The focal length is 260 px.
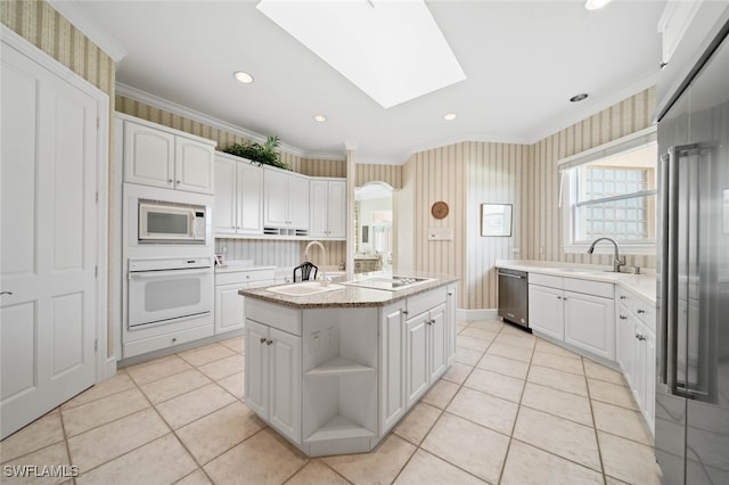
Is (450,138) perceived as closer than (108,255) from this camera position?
No

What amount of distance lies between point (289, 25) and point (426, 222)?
10.6 ft

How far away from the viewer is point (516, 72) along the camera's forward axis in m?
2.50

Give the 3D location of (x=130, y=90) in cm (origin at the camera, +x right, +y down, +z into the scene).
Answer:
(-252, -164, 276)

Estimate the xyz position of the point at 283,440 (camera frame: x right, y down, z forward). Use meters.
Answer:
(-0.49, 1.19, 1.54)

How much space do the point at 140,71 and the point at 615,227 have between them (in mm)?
5446

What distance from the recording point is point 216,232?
127 inches

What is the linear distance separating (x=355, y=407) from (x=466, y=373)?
132cm

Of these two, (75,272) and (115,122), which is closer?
(75,272)

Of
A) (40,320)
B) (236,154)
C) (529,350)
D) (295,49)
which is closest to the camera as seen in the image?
(40,320)

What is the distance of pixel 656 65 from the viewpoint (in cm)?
238

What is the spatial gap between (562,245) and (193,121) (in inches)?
203

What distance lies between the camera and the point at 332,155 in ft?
15.7

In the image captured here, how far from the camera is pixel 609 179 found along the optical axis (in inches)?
124

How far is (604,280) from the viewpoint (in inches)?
95.2

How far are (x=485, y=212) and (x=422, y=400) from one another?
9.89 feet

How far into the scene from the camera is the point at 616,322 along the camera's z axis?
2357mm

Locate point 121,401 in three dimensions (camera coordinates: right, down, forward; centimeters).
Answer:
(-180, 118, 190)

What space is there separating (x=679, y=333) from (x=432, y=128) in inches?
137

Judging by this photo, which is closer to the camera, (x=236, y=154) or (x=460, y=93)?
(x=460, y=93)

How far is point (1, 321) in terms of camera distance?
1.50 metres

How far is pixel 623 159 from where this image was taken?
297 cm

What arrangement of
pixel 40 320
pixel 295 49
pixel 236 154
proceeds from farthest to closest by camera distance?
pixel 236 154
pixel 295 49
pixel 40 320
